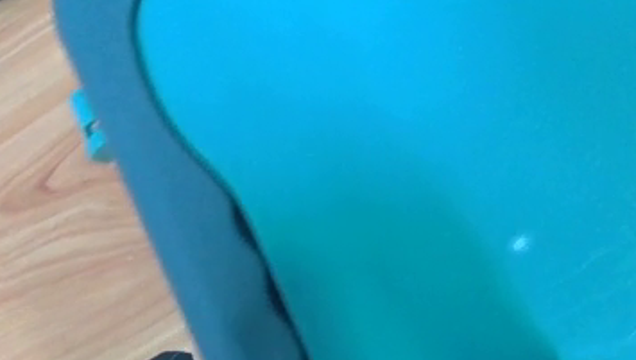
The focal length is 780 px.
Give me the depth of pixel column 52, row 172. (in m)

Maybe 0.35 metres.

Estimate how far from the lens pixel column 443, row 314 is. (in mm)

157 millimetres.

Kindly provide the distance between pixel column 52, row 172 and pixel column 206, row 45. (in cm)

About 20 centimetres apart.

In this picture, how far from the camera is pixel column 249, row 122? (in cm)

Maybe 17 centimetres.

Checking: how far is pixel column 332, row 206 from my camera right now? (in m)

Roughly 0.16 metres from the viewpoint.

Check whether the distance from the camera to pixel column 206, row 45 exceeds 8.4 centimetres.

yes

